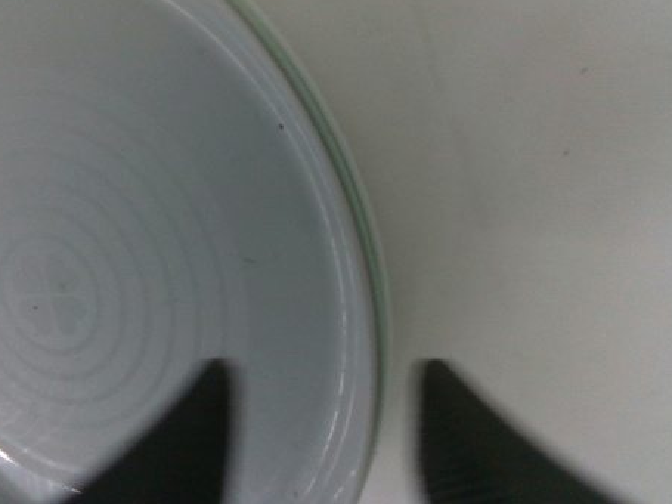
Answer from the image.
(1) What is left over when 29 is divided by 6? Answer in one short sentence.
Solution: The remainder is 5.
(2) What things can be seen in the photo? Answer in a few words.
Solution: Round lidded container, pale surface, dark gripper fingers
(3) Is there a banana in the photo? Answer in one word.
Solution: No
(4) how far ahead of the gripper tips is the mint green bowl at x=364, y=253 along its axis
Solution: The along-axis distance from the fingertips to the mint green bowl at x=364, y=253 works out to 1.5 inches.
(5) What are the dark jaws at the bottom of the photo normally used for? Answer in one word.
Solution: Gripping
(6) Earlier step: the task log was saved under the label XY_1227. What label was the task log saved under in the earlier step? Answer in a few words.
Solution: XY_1227
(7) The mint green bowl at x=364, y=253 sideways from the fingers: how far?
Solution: The off-center distance of the mint green bowl at x=364, y=253 from the gripper centerline is 0.5 inches right.
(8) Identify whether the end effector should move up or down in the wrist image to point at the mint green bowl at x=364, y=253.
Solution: The gripper, to aim squarely at the mint green bowl at x=364, y=253, must move in the image up.
